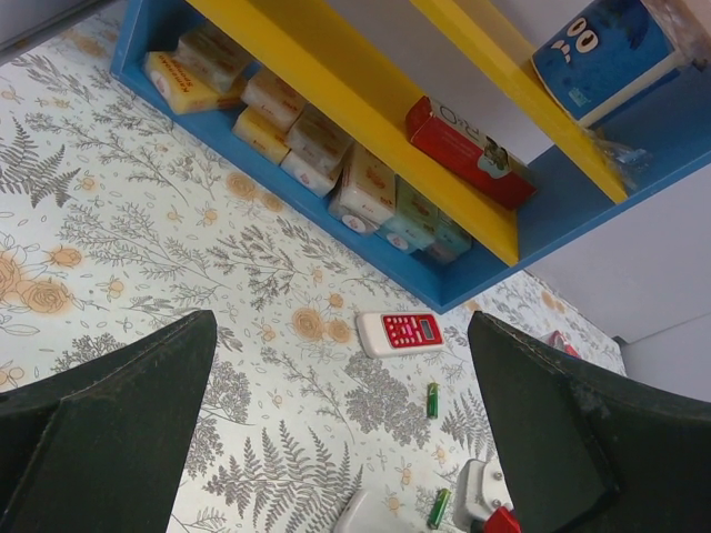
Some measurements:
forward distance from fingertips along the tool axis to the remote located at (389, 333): 19.2 centimeters
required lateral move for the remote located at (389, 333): Right
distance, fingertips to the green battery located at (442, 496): 39.5 centimeters
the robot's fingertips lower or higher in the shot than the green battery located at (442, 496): Higher
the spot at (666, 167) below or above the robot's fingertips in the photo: Above
